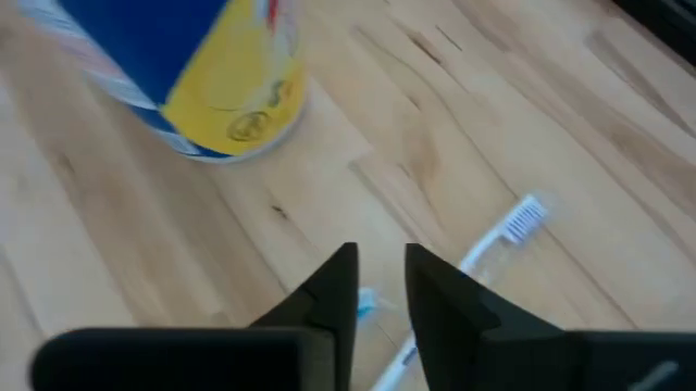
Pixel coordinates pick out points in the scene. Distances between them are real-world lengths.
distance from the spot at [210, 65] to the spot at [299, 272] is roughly 11.9 centimeters
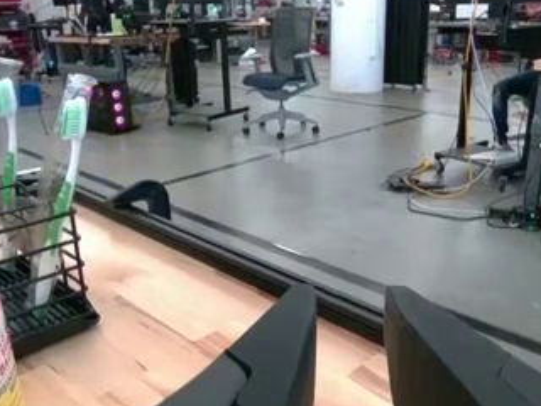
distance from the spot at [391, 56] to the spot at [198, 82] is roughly 216.6 centimeters
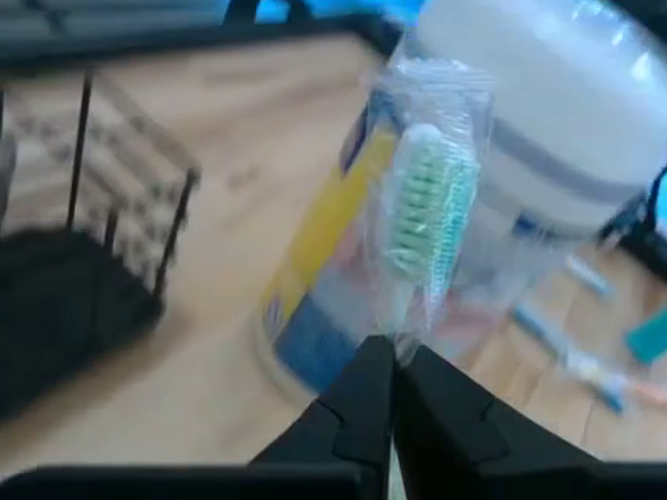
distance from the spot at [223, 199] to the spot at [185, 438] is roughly 17.4 centimeters
